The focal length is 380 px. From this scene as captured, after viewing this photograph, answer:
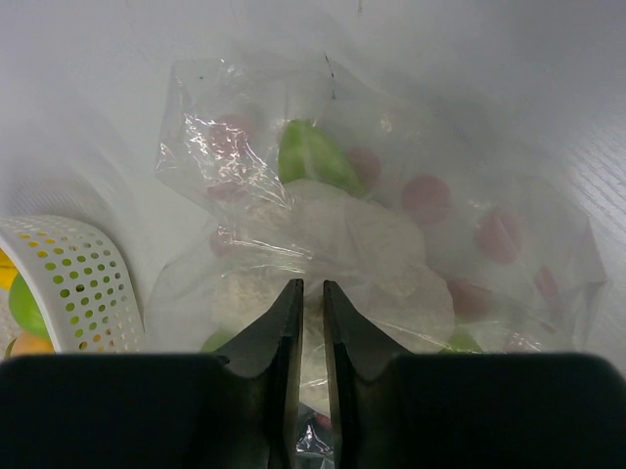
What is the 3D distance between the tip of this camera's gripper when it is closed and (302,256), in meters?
0.029

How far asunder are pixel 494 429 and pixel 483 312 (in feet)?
0.603

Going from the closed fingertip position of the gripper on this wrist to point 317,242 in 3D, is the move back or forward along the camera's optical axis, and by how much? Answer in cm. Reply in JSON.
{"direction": "forward", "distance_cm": 2.5}

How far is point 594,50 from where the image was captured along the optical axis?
0.144 m

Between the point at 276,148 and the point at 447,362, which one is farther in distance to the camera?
the point at 276,148

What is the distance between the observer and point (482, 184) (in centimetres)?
17.9

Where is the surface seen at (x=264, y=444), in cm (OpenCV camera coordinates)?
(-0.9, 3.4, 6.4)

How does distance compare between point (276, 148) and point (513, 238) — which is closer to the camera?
point (513, 238)

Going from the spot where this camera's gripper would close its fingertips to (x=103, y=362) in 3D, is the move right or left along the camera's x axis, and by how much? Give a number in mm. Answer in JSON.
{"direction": "left", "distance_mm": 17}

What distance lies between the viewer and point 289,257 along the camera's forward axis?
0.581ft

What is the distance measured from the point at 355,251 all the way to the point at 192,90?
0.538ft

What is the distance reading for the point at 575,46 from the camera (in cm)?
14.7

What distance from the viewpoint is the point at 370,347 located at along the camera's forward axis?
8.2 centimetres

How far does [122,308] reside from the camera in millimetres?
342

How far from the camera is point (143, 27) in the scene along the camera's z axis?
256 millimetres

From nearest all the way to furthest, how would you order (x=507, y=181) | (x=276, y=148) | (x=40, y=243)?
(x=507, y=181), (x=276, y=148), (x=40, y=243)

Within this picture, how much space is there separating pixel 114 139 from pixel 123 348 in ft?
0.607

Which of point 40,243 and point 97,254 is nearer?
point 40,243

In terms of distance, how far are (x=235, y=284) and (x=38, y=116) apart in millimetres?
319

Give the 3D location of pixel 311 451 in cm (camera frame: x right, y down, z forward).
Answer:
(-0.4, 13.8, 24.6)

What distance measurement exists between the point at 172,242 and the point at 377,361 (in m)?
0.273

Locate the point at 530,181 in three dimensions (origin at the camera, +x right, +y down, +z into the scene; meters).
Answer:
(0.095, -0.025, 0.168)

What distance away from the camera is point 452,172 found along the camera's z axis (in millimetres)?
184

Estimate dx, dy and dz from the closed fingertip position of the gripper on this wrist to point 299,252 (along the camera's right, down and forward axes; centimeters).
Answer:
(-0.6, -1.3, 2.7)

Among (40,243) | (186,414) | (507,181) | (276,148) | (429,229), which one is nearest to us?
(186,414)

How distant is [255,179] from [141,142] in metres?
0.113

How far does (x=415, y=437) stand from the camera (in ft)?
0.107
